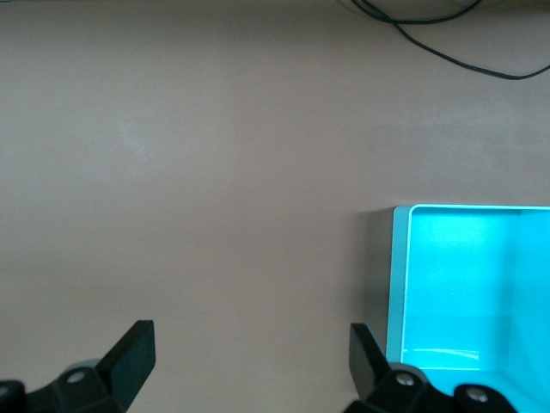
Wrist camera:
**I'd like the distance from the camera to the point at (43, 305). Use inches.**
about 24.3 in

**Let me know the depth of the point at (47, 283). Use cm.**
about 61.4 cm

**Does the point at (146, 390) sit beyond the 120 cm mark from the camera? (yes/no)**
no

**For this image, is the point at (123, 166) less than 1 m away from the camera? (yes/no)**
yes

